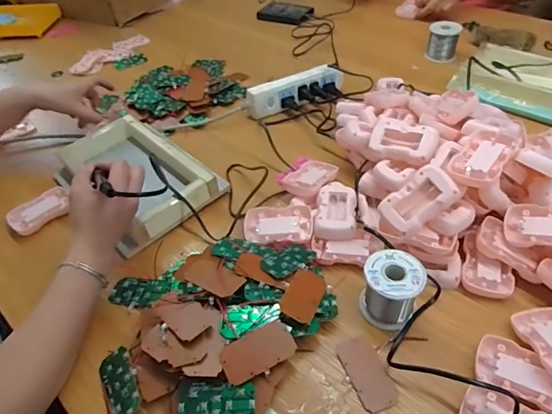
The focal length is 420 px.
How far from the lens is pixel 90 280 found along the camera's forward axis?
45.9cm

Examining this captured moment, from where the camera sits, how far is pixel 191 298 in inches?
18.23

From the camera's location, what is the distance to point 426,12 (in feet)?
3.296

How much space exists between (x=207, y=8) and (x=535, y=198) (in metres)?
0.979

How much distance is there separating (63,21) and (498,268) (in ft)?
4.145

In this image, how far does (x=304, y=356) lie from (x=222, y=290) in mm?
112

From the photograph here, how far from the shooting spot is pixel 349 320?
47.6 cm

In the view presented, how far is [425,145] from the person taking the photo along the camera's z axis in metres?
0.540

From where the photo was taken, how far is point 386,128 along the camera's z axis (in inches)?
22.38

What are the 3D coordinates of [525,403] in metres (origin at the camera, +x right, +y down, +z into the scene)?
(0.231, 0.182, 0.389)

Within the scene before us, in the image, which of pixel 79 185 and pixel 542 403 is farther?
pixel 79 185

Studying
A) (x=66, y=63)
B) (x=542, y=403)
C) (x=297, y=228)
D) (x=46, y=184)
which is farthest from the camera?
(x=66, y=63)

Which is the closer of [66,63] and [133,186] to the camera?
[133,186]

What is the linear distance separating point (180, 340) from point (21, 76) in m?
0.945

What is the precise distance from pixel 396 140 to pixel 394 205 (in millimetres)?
121

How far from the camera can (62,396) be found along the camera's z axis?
1.421 ft

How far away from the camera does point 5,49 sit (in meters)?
1.114

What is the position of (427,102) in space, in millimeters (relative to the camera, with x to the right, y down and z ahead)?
(230, -158, 638)

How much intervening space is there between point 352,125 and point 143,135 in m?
0.334

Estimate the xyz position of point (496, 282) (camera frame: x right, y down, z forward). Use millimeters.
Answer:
(253, 86, 483)

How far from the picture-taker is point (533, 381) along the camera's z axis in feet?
1.299

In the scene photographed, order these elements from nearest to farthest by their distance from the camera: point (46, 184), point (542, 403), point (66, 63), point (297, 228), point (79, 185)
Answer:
point (542, 403) → point (79, 185) → point (297, 228) → point (46, 184) → point (66, 63)

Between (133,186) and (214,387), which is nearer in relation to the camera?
(214,387)
